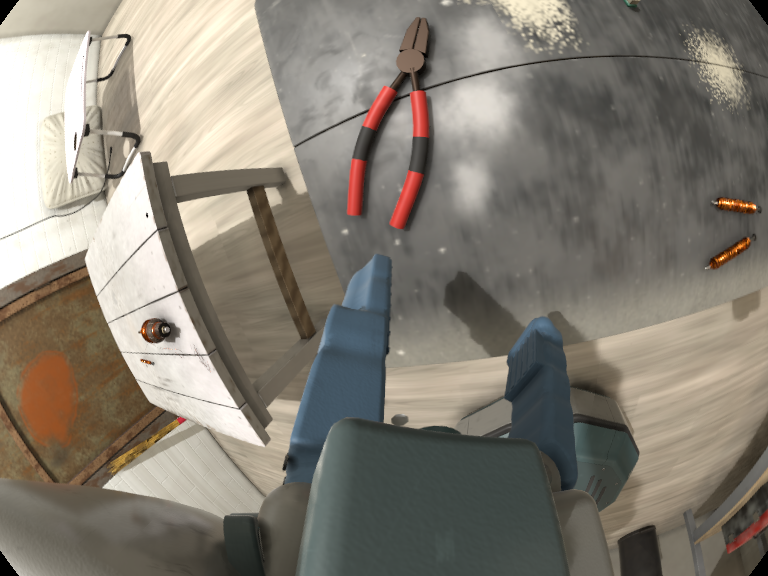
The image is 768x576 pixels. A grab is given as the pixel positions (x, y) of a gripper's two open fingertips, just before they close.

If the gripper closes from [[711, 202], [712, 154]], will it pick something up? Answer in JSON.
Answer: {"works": false, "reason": "slips"}

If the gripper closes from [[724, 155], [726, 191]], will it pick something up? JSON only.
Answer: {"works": false, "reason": "misses"}

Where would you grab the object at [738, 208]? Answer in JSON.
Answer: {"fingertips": [[730, 221], [731, 186]]}

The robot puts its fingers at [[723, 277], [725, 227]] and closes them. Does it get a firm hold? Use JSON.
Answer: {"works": true}

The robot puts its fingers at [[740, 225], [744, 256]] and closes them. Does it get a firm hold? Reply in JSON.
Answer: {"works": true}

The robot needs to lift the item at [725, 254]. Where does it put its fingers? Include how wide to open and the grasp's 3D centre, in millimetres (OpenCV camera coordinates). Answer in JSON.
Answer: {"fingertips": [[728, 234], [730, 265]], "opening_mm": 32, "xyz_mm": [336, -36, 116]}

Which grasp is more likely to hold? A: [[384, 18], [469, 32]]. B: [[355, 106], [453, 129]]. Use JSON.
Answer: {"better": "B", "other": "off_balance"}

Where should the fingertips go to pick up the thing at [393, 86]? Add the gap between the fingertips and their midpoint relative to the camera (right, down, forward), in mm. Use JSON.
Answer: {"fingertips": [[359, 108], [446, 124]], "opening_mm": 72, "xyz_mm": [13, -135, 190]}

